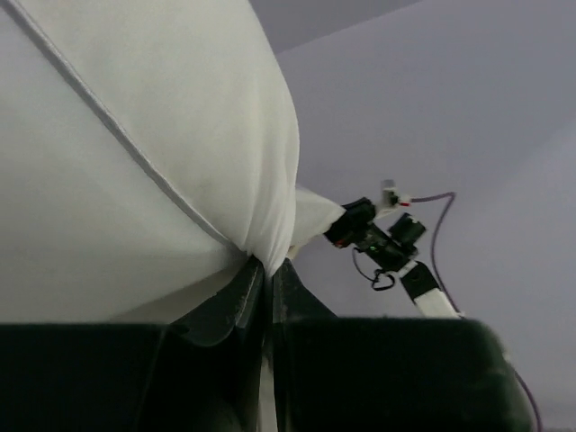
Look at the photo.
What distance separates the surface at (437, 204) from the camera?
approximately 80.2 centimetres

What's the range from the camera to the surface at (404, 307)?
approximately 90.4 centimetres

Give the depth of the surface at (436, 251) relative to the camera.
approximately 78.1 centimetres

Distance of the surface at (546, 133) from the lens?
approximately 70.0 centimetres

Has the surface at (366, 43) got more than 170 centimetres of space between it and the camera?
no

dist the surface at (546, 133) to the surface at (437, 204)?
approximately 24.7 centimetres

